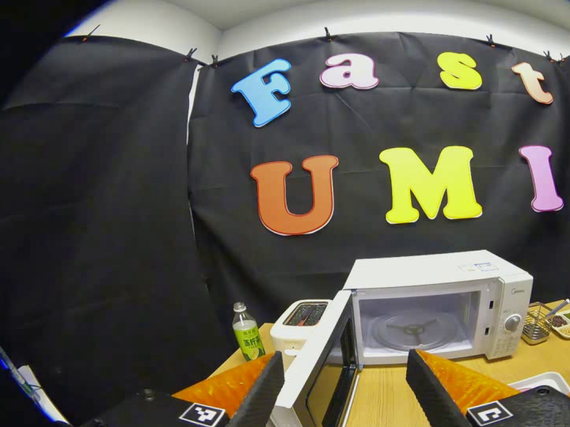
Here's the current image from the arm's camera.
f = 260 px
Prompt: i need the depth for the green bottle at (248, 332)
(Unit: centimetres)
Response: Estimated at 51.8cm.

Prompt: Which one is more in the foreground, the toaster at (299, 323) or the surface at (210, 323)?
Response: The toaster at (299, 323) is closer.

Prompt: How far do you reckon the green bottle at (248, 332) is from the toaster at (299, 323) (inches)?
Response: About 5.1in.

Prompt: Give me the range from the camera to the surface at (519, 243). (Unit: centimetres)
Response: The surface at (519, 243) sits about 59.1cm away.

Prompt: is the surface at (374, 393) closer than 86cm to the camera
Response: yes

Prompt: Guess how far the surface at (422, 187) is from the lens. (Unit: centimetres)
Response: Maybe 75.0cm.

